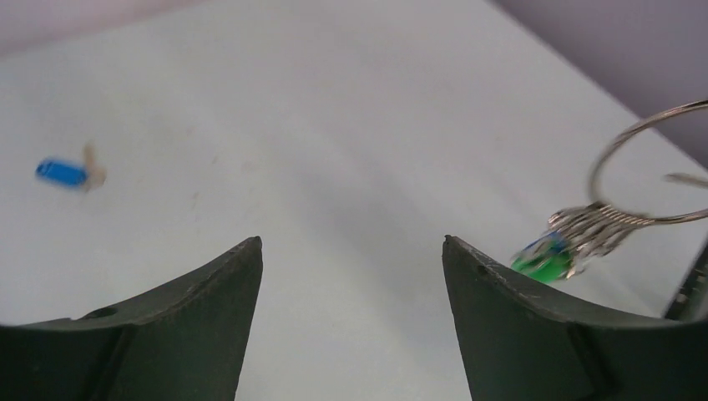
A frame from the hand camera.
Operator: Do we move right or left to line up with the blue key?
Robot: Left.
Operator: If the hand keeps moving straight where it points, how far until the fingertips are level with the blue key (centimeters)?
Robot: 16.7 centimetres.
